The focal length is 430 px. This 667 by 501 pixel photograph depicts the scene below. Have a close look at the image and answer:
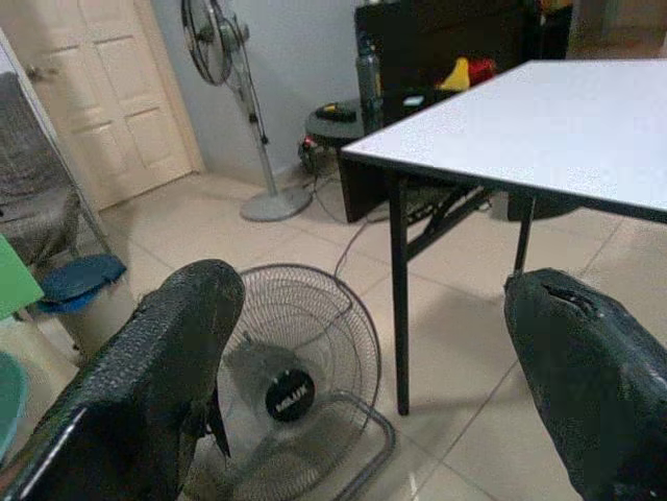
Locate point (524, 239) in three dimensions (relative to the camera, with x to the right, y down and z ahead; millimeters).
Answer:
(538, -30, 1221)

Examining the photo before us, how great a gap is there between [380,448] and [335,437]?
4.05 inches

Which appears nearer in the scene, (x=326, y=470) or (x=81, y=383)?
(x=81, y=383)

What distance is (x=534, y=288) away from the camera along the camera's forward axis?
8.6 cm

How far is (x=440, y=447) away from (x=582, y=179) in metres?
0.667

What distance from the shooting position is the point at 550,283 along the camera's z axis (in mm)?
85

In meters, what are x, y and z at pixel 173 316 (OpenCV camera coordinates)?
(-0.026, 0.011, 0.069)

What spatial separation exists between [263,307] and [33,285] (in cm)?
37.1

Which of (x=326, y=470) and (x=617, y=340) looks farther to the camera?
(x=326, y=470)

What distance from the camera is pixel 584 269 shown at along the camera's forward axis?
1361mm

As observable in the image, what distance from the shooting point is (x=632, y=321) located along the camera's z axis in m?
0.072

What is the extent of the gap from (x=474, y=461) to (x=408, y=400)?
0.592 ft

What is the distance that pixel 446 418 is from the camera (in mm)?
969

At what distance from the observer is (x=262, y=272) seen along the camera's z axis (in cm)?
75.9

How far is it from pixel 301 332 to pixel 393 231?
0.258 m

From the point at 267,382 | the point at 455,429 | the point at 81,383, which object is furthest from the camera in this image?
the point at 455,429

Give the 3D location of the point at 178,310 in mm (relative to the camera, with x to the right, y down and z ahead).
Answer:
(-26, 10, 70)

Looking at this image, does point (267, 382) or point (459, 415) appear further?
point (459, 415)

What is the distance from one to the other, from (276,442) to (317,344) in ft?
0.901

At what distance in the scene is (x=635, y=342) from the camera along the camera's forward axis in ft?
0.214

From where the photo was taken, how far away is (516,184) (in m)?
0.495

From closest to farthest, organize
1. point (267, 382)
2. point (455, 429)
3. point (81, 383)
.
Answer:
point (81, 383)
point (267, 382)
point (455, 429)

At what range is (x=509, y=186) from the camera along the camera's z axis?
50.3cm
